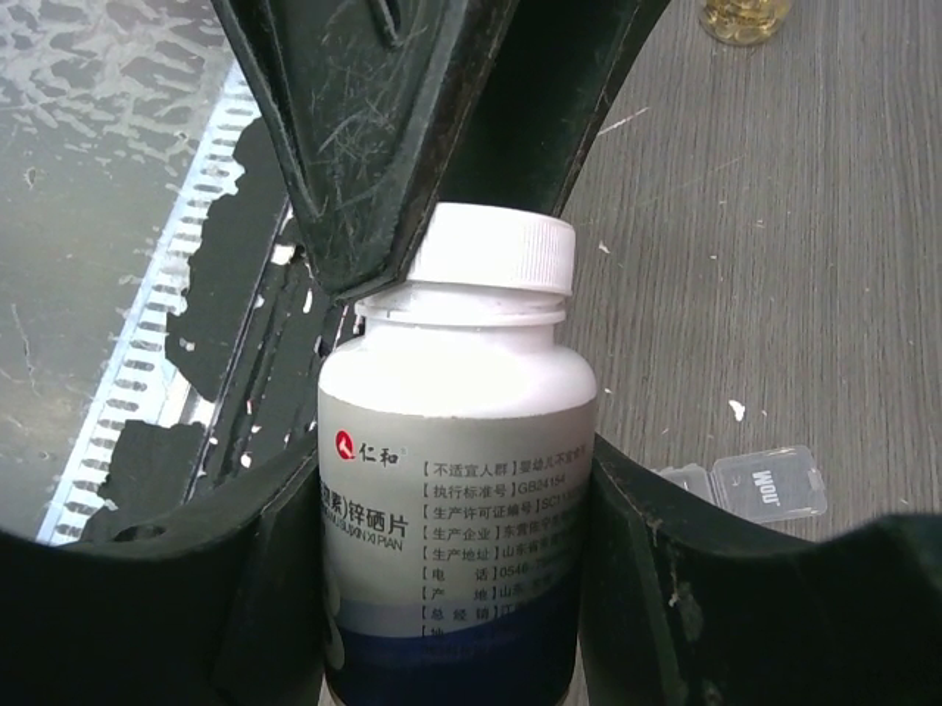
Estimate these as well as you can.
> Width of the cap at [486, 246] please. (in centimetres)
1.2 centimetres
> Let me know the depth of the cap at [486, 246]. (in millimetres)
86 millimetres
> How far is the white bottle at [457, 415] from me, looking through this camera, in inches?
3.2 inches
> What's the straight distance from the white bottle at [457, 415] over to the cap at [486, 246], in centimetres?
2.5 centimetres
